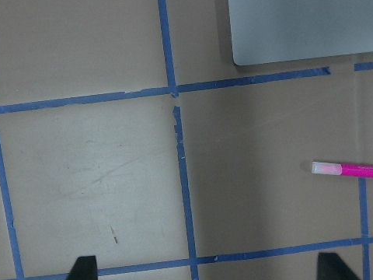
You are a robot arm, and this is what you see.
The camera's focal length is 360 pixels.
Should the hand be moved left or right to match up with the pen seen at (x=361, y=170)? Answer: right
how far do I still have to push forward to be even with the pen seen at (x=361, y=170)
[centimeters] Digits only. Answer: 31.6
